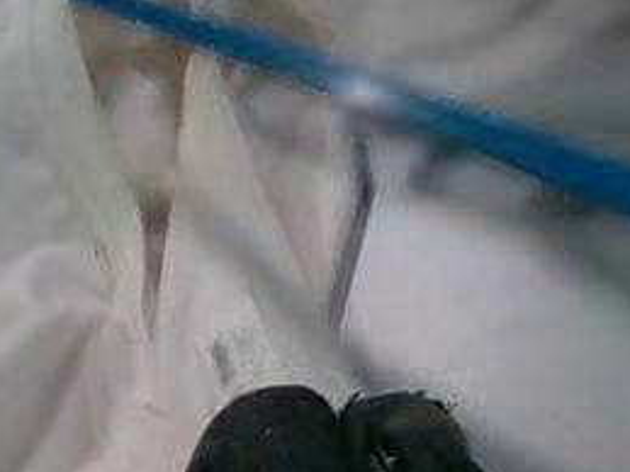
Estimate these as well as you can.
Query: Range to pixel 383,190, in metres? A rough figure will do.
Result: About 0.22 m.
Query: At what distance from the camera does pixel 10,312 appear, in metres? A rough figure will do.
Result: About 0.21 m.
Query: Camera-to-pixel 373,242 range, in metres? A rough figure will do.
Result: About 0.20 m.
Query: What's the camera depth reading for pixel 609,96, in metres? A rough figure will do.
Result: About 0.21 m.
